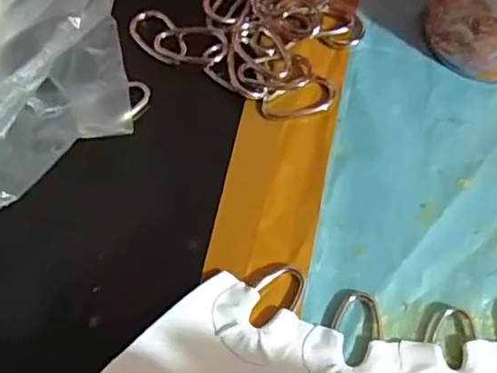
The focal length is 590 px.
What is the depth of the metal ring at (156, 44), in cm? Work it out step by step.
Opposite edges: (134, 16), (182, 63)
Actual span: about 3.1 cm
Span in the image = sqrt((182 - 134)^2 + (63 - 16)^2) = 67 px
Depth = focal length * actual span / span in the image = 590 * 3.1 / 67 = 27.3 cm
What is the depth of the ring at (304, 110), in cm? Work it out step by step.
Opposite edges: (260, 116), (333, 87)
Actual span: about 3.5 cm
Span in the image = sqrt((333 - 260)^2 + (116 - 87)^2) = 79 px
Depth = focal length * actual span / span in the image = 590 * 3.5 / 79 = 26.1 cm
